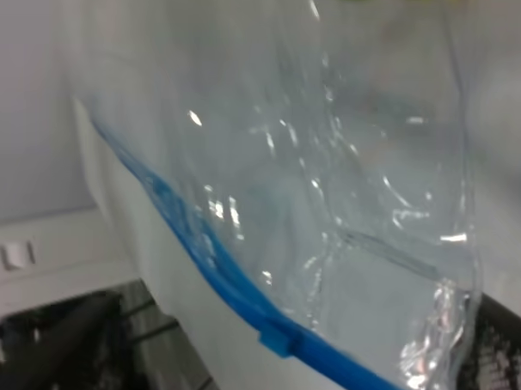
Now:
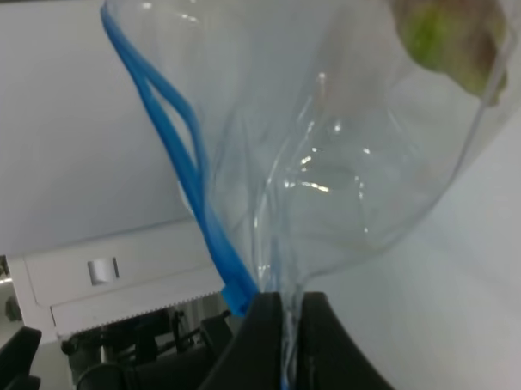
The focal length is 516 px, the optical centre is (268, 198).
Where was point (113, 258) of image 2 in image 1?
[28, 242]
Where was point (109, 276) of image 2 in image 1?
[24, 261]
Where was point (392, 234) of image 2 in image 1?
[243, 237]
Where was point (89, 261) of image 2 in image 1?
[1, 245]
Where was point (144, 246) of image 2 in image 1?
[63, 230]
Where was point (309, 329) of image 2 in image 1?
on the gripper
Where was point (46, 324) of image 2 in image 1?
out of view
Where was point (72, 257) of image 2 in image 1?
out of view
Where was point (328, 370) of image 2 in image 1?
on the gripper
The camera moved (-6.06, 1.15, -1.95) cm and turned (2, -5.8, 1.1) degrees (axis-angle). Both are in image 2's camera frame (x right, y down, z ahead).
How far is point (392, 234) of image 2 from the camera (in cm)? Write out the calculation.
Match in image 1: (243, 237)
Lens distortion: small
Without the rotation = (243, 237) rotated by (-2, 5.8, -1.1) degrees = (296, 255)
Parallax in x = 296 - 392 = -96 px
Pixels from centre = 296 - 268 = 28 px
Depth = (focal length · move right - pixels from centre · move ahead) / parallax = (516 · (-6.06) - 28 · (-1.95)) / (-96) = (-3126.96 - (-54.6)) / (-96) = -3072.36 / (-96) = 32.0 cm
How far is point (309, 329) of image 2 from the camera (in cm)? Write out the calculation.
Match in image 1: it moves with the camera, so can't triangulate
Estimated depth ≈ 9.8 cm
